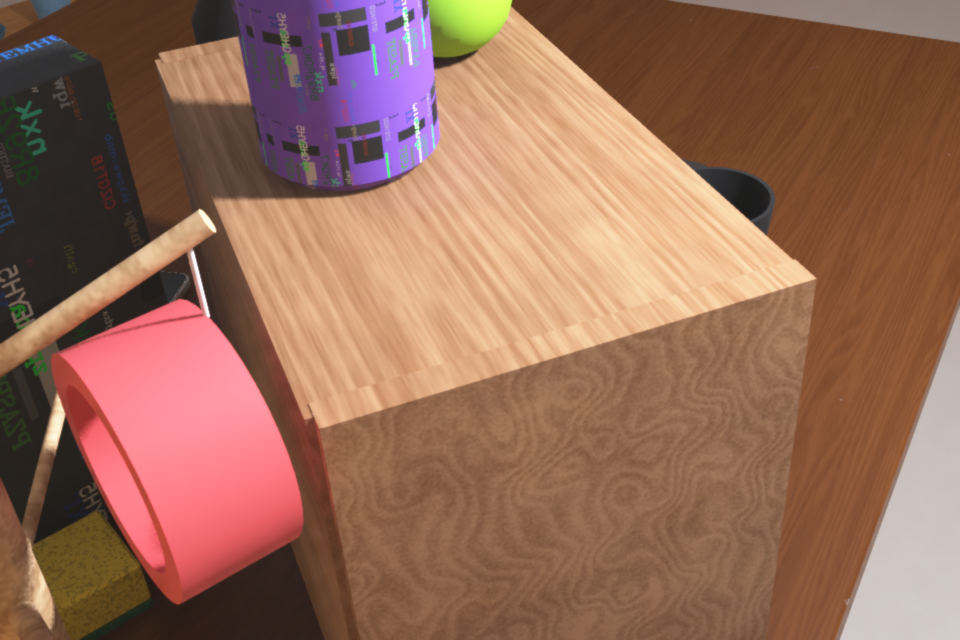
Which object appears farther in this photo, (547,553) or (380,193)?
(380,193)

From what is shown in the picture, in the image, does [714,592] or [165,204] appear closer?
[714,592]

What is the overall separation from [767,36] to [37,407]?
0.860m

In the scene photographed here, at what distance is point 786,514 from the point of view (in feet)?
2.292

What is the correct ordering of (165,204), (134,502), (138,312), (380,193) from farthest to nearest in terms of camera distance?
1. (165,204)
2. (138,312)
3. (380,193)
4. (134,502)

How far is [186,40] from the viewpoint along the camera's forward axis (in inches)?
51.39

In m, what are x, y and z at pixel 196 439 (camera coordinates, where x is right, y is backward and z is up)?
(-0.094, -0.388, -0.039)

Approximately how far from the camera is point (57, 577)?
2.118ft

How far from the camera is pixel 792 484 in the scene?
28.25 inches

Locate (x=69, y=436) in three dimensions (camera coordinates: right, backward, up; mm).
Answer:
(-238, -681, -68)

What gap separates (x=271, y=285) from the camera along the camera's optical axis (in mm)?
487

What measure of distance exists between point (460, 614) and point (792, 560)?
9.92 inches

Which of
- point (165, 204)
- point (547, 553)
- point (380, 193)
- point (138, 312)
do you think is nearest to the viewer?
point (547, 553)

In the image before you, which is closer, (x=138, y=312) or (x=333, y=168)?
(x=333, y=168)

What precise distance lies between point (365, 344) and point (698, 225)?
155mm

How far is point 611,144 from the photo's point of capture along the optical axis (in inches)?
22.20

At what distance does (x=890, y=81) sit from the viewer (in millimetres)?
1128

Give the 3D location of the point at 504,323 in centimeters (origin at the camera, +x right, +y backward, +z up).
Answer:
(1.0, -45.7, -0.1)

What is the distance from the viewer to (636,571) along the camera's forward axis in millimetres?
532

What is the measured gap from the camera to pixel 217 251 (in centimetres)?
61.2

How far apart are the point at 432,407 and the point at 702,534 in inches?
6.77

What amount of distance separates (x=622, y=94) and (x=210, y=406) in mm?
820

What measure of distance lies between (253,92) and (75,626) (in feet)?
1.031
